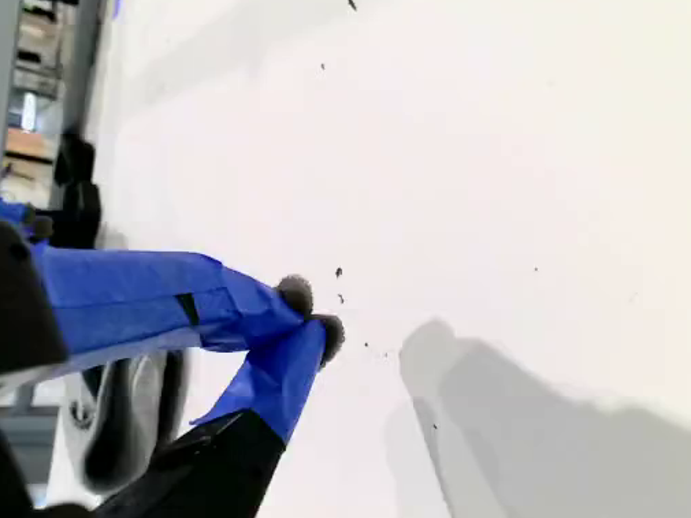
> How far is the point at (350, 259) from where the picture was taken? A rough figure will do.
19cm
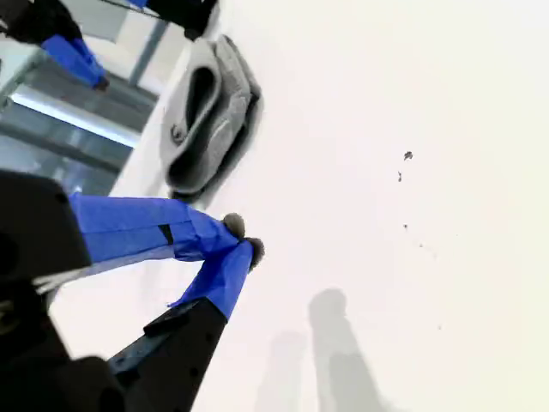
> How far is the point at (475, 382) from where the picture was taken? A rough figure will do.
10cm
